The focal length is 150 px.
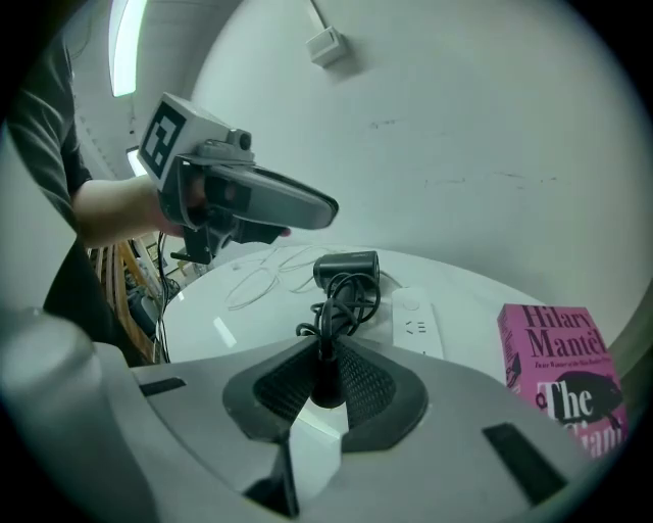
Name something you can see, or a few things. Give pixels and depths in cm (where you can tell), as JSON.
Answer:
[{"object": "strip", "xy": [415, 325], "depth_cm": 16.0}, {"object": "cord", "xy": [341, 300]}, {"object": "book", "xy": [555, 373]}, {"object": "black plug", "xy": [327, 379]}, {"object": "dryer", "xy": [348, 270], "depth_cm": 26.7}]

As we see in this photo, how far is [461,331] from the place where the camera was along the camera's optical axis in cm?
15.5

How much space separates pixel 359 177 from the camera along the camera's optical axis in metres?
0.373

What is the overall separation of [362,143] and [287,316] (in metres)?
0.428

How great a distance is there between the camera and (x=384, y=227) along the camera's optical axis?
1.317ft

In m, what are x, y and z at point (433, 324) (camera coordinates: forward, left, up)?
(0.155, -0.126, -0.076)

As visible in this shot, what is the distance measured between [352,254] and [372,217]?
0.601 ft

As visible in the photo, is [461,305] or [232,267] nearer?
[461,305]

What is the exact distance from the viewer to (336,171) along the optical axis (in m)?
0.401

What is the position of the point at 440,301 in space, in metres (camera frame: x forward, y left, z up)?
(0.211, -0.181, -0.066)

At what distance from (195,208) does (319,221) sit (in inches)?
4.31

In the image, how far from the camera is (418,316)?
171 millimetres

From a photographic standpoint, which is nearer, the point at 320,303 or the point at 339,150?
the point at 320,303

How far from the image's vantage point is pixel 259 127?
46.4 centimetres

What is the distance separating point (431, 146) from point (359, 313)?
14.16 inches

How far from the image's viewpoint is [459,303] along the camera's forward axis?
193mm

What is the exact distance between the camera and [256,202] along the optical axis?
0.102 meters

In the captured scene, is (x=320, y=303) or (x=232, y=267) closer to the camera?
(x=320, y=303)
